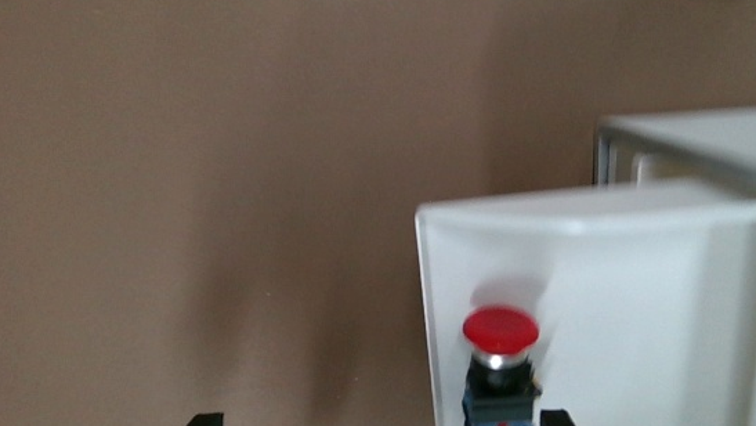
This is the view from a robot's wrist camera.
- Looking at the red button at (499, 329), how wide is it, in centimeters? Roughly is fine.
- 3 cm
